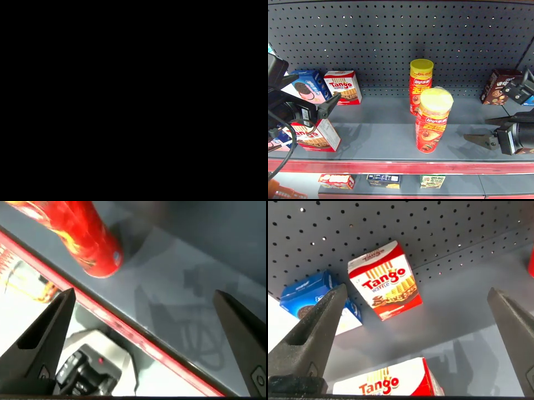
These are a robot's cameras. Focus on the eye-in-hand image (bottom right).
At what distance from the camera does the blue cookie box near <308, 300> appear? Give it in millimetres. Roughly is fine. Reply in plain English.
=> That's 334 mm.
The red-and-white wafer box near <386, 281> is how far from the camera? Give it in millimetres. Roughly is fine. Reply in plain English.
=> The red-and-white wafer box near <386, 281> sits about 337 mm away.
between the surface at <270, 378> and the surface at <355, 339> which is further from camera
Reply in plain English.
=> The surface at <355, 339>, I'd say.
